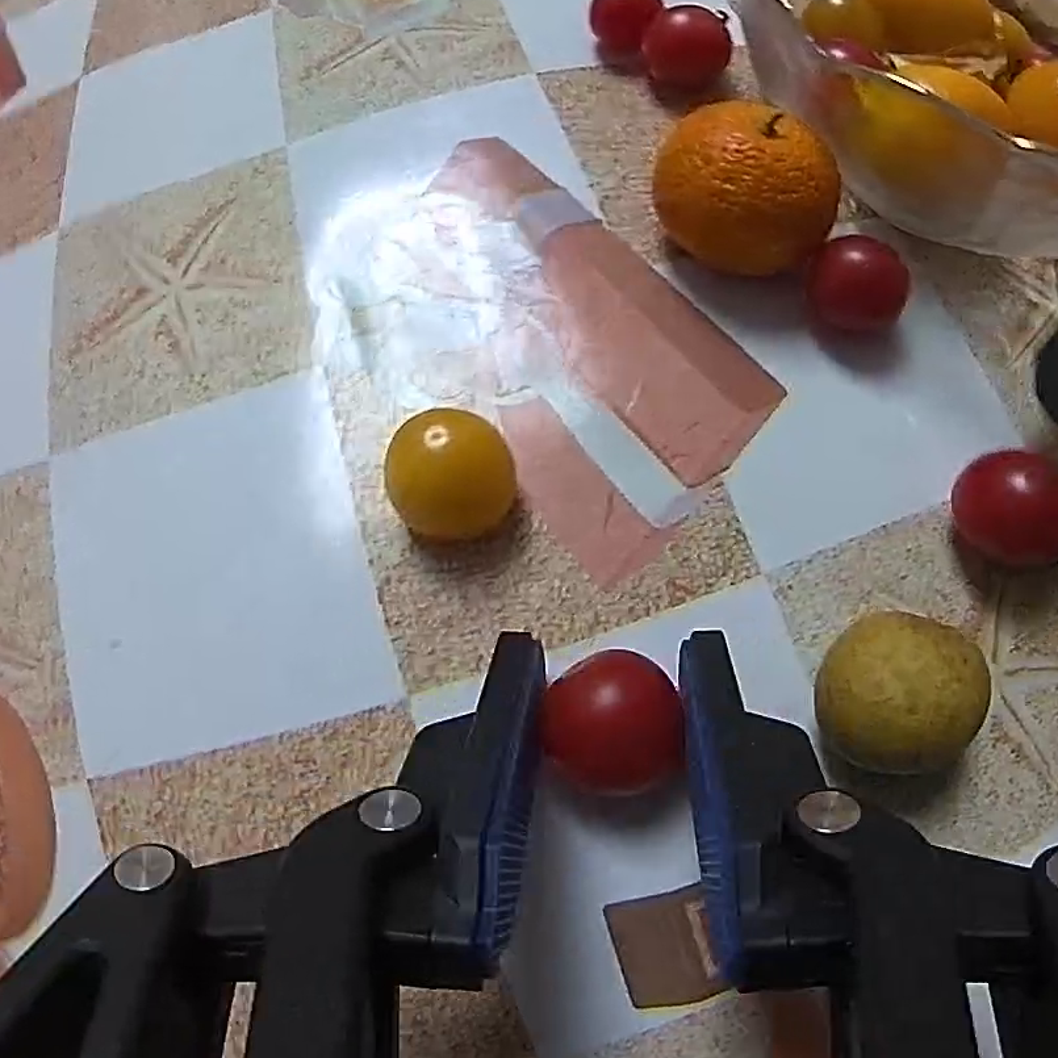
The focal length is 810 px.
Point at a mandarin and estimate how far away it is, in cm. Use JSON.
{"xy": [747, 188], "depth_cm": 14.2}
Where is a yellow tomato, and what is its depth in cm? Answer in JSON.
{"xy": [451, 472], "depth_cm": 12.6}
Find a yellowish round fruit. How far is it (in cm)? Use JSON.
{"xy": [899, 693], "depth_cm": 10.8}
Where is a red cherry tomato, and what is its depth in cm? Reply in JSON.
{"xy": [611, 722], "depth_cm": 11.0}
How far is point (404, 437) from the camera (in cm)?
12.7
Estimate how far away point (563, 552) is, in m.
0.138
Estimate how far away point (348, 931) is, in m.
0.060
